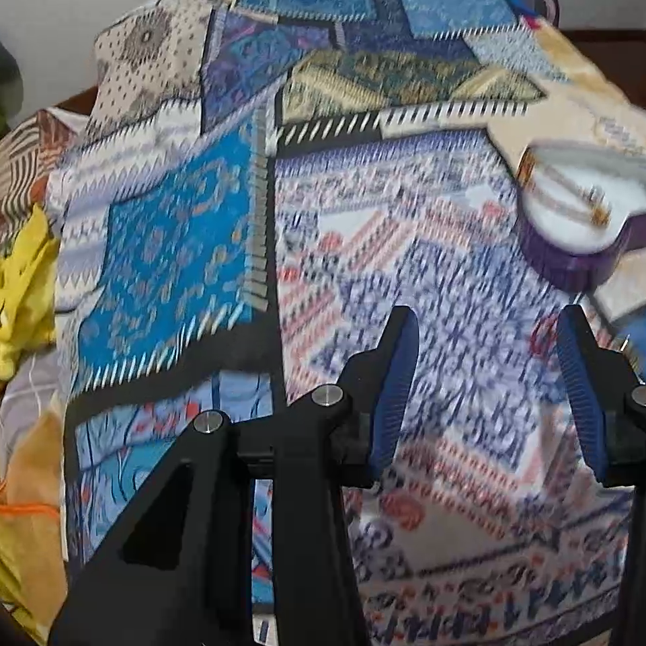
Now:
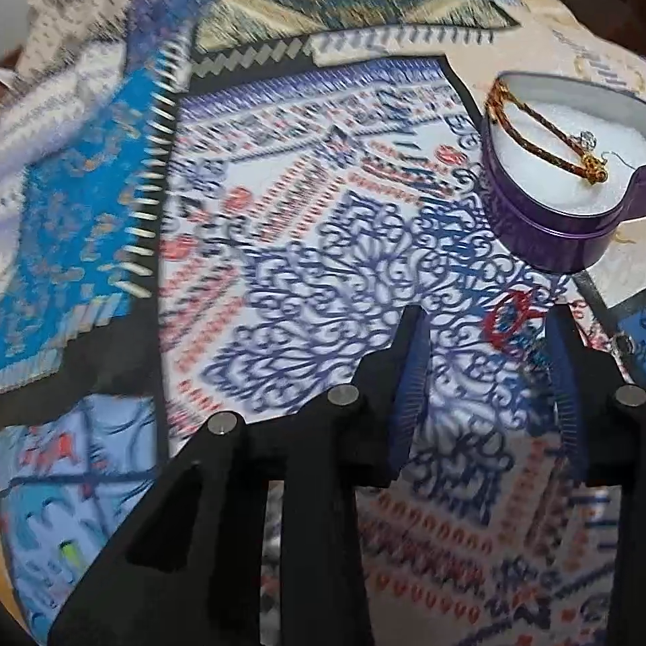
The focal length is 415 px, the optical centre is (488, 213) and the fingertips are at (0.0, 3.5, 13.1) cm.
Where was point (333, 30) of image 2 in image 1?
[394, 106]
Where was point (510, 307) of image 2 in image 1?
[537, 317]
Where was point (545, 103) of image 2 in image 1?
[566, 164]
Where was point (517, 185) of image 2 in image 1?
[542, 229]
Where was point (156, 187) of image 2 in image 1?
[264, 232]
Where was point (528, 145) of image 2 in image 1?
[550, 200]
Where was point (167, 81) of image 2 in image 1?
[258, 147]
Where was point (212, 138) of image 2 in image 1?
[303, 195]
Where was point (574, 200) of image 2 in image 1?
[585, 239]
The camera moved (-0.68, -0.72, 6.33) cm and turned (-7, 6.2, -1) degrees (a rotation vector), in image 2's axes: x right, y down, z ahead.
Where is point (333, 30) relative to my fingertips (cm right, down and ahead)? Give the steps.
Match in image 1: (394, 106)
Lens distortion: too large to triangulate
Depth by eye ≈ 24.0 cm
Right of the camera ≈ -10.2 cm
Down from the camera ≈ -12.0 cm
From the fingertips = (right, down, depth) - fingertips = (-10.2, -12.0, 24.0) - (0.0, 3.5, 13.1) = (-10.2, -15.5, 10.9) cm
Is that point where the fingertips would close? no
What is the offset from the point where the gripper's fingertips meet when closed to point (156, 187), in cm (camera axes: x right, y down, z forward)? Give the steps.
Match in image 1: (264, 232)
Lens distortion: too large to triangulate
Depth by eye ≈ 14.7 cm
Right of the camera ≈ -15.5 cm
Down from the camera ≈ -1.2 cm
From the fingertips = (right, down, depth) - fingertips = (-15.5, -1.2, 14.7) - (0.0, 3.5, 13.1) = (-15.5, -4.7, 1.6) cm
Is that point where the fingertips would close? no
